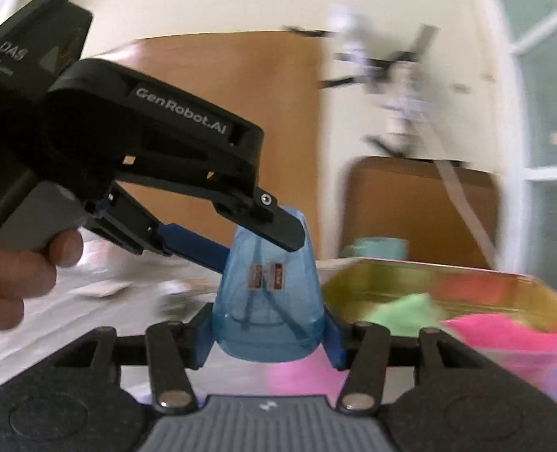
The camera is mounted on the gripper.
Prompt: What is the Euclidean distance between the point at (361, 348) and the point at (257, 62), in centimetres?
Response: My estimate is 63.2 centimetres.

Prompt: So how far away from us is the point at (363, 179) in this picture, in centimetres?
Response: It's 57.1 centimetres away.

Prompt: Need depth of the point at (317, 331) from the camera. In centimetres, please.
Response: About 11.6 centimetres from the camera.

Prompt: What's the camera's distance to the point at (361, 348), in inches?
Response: The point at (361, 348) sits about 3.1 inches away.

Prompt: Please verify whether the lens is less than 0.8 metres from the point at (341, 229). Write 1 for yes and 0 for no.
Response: 1

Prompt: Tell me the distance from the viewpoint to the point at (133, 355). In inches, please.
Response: The depth is 3.1 inches.

